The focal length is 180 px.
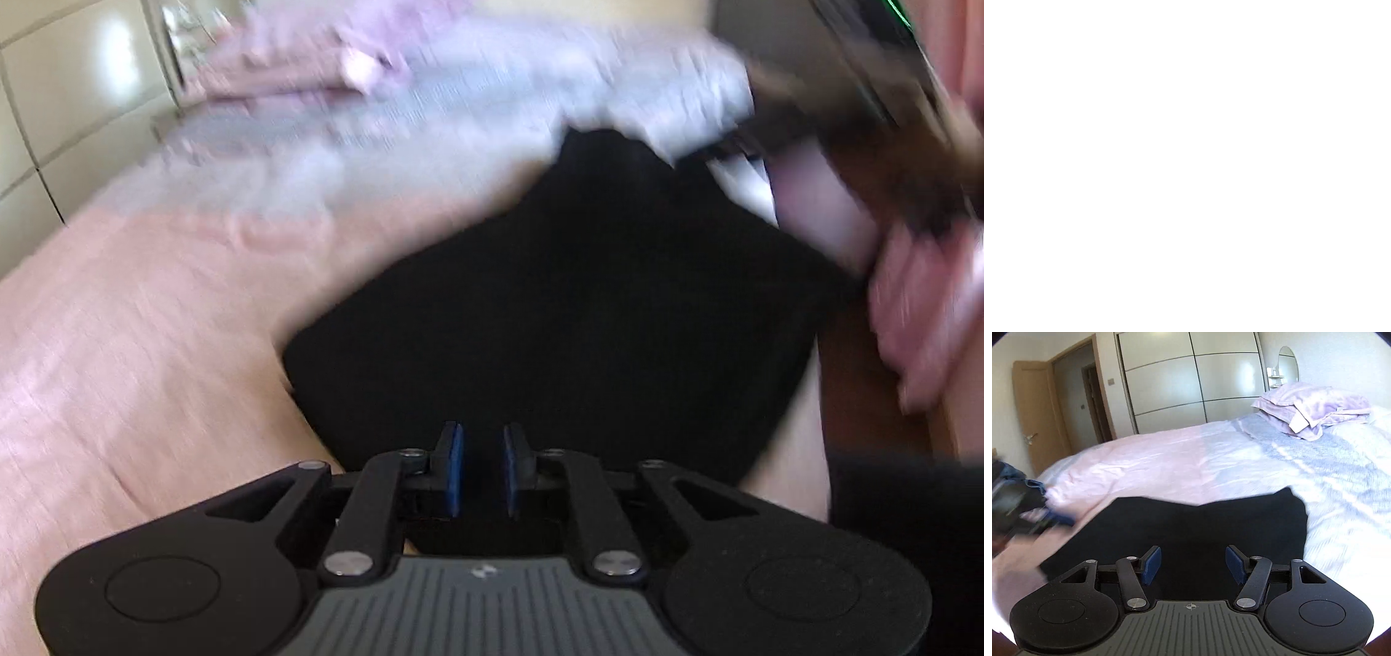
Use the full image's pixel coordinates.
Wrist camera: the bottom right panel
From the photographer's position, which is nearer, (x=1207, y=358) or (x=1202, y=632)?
(x=1202, y=632)

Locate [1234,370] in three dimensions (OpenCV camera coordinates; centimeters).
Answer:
(49.9, -147.9, 157.1)

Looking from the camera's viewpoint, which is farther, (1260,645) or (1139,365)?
(1139,365)

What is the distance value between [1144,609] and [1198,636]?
2.2 centimetres

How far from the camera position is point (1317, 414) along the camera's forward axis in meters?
0.54

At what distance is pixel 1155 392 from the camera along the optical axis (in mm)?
1729

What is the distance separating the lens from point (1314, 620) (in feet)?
0.13

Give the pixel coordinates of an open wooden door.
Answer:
[1034,414]

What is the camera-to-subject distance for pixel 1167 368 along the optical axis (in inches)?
62.38

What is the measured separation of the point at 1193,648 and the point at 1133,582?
1.63 inches

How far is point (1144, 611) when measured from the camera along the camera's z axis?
0.05 metres

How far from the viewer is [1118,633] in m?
0.04

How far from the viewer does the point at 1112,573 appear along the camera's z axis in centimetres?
8.5

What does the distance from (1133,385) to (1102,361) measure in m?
0.54

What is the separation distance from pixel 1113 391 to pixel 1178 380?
73.8cm

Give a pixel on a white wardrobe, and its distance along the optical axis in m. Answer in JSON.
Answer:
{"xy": [1181, 384], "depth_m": 1.688}

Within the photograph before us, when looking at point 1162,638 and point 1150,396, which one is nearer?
point 1162,638

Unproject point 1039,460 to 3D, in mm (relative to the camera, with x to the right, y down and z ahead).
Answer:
(-1741, -532, 1600)

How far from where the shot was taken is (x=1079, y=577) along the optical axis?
2.93 inches
